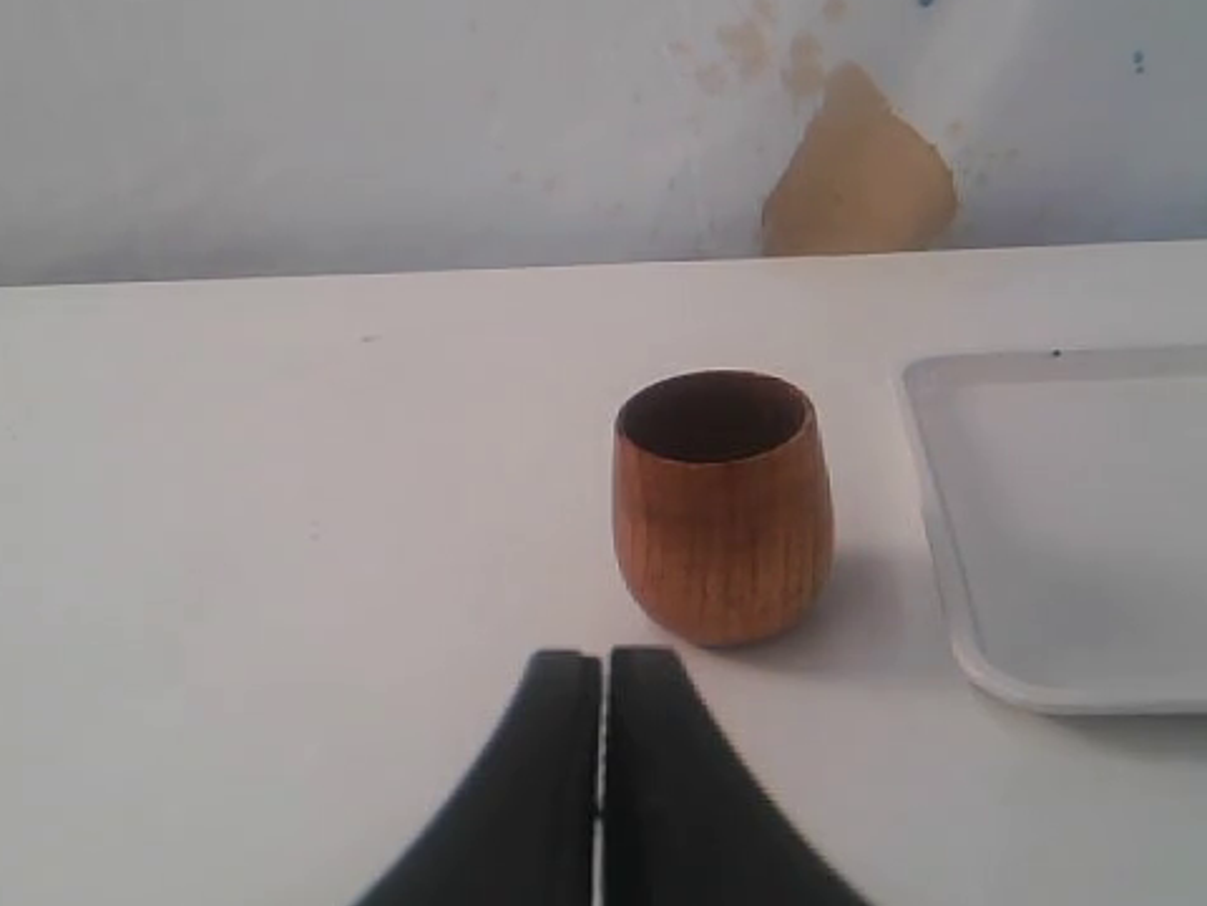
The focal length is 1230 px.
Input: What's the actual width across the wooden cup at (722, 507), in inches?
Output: ~2.8in
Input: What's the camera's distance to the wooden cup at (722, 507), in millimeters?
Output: ~390mm
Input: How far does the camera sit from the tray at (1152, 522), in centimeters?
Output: ~45.6cm
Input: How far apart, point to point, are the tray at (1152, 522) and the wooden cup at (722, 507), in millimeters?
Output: ~178mm
